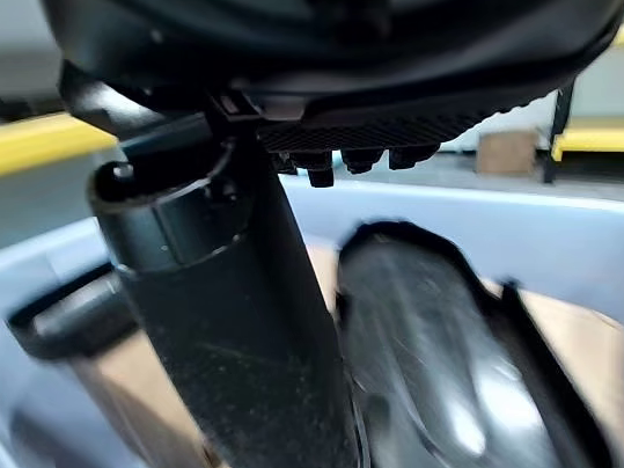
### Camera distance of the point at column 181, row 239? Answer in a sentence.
It's about 5.8 centimetres away.

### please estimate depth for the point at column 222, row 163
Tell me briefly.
About 5.8 centimetres.

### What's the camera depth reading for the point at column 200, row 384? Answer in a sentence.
I'd say 7.1 centimetres.

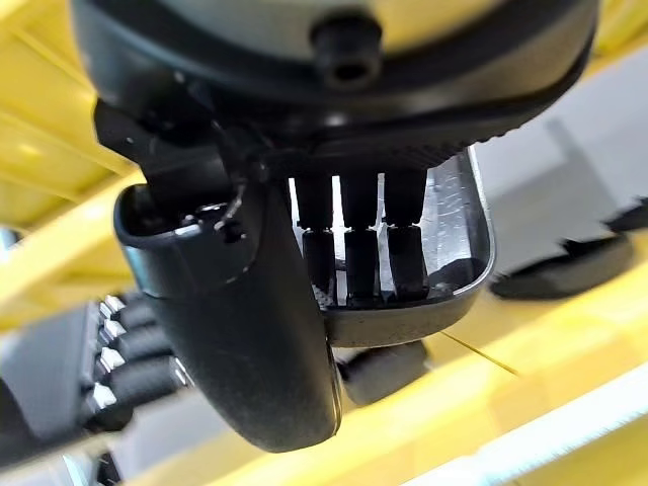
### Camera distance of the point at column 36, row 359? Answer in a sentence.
It's about 16.8 centimetres away.

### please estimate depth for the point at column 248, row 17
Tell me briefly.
About 4.8 centimetres.

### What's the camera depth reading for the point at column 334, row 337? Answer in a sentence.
I'd say 11.6 centimetres.

